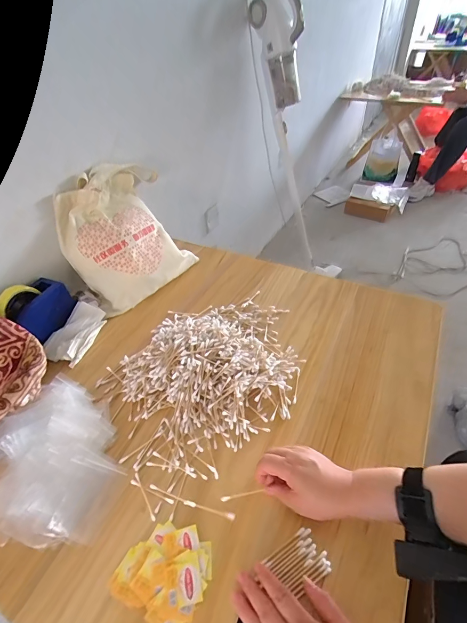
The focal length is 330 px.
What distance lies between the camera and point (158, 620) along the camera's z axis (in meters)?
0.369

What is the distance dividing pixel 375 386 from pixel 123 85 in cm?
129.7

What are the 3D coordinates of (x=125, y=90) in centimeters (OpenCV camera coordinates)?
(-39.5, -80.3, 120.5)

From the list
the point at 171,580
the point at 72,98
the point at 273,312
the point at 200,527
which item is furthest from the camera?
the point at 72,98

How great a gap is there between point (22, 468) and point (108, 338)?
279mm

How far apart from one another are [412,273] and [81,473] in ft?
5.321

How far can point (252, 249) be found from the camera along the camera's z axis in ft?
5.923

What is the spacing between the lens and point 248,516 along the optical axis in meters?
0.443

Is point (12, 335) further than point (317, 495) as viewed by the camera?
Yes

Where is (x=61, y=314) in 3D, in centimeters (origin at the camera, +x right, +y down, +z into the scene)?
(-35.9, 0.7, 69.1)

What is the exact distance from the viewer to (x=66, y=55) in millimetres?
1118

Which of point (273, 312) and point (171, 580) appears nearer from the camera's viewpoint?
point (171, 580)

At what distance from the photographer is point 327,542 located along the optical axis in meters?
0.414

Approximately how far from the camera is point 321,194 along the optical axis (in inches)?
86.87

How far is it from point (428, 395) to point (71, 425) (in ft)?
1.910

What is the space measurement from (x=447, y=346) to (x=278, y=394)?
1.027 m

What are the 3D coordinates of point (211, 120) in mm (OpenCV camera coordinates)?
(-82, -708, 1229)

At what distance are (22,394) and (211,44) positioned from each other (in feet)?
3.444

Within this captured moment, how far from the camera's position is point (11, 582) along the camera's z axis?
1.325 ft

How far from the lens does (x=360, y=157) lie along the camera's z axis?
7.371 feet

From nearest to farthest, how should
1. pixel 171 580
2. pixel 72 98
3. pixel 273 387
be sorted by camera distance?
pixel 171 580
pixel 273 387
pixel 72 98

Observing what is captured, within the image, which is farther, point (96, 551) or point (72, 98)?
point (72, 98)

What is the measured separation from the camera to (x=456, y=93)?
1766 mm
